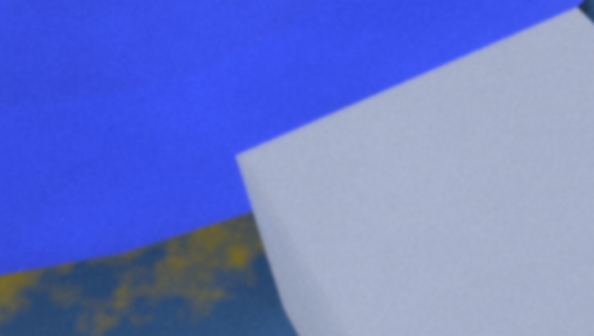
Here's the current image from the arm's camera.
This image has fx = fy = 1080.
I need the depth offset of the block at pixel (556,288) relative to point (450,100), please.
-21mm
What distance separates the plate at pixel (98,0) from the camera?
219mm
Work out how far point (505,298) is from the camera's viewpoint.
120mm
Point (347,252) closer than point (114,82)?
yes
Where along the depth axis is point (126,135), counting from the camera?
186mm
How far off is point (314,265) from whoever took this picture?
127mm
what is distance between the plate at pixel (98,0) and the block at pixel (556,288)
129mm
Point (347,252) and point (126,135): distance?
70mm
